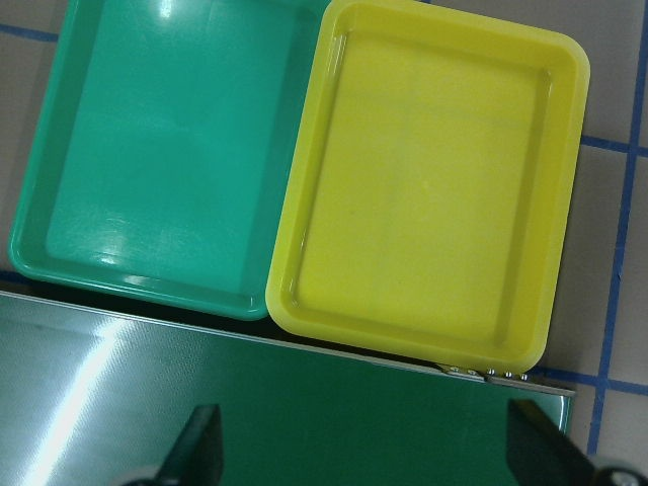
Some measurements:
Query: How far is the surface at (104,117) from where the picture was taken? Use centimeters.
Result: 45.7 cm
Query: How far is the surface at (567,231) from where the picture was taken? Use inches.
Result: 18.5 in
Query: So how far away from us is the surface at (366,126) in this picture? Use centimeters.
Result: 46.5 cm
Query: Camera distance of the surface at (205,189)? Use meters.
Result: 0.457 m
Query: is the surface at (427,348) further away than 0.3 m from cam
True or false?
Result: True
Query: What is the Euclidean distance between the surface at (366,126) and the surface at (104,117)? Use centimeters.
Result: 25.4 cm
